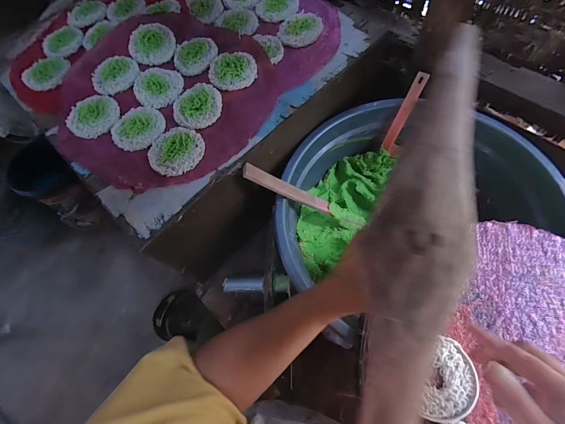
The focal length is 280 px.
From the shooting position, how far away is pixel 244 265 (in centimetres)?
58.3

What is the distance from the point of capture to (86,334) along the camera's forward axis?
1.288 m

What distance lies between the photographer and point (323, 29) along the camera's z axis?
1.608 feet

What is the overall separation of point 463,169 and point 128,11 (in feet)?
2.098

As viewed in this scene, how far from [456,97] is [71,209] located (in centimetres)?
156.2

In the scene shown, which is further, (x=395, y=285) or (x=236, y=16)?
(x=236, y=16)

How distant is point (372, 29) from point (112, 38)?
0.448m

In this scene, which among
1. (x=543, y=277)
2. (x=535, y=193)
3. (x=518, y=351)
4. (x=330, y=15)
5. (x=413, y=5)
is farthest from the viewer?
(x=413, y=5)

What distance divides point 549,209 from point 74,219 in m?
1.714

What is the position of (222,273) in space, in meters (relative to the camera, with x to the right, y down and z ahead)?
(-0.123, 0.127, 0.584)

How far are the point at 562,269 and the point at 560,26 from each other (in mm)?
426

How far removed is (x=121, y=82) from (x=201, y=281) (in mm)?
378

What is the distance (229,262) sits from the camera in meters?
0.585

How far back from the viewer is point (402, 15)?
637 mm

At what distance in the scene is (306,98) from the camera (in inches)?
16.95

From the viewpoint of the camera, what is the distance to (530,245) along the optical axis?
1.195 feet

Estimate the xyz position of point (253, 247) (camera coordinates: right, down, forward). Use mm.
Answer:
(-60, 73, 581)

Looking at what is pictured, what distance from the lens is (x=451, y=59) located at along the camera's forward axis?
202 mm

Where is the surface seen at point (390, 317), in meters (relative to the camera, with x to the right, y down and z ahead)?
(0.063, 0.062, 0.166)

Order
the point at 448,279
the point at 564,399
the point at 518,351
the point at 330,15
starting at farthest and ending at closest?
the point at 330,15 > the point at 518,351 > the point at 564,399 > the point at 448,279

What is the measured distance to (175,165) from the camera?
1.278 ft

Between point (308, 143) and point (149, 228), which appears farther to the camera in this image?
point (308, 143)

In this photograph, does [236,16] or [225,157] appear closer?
[225,157]
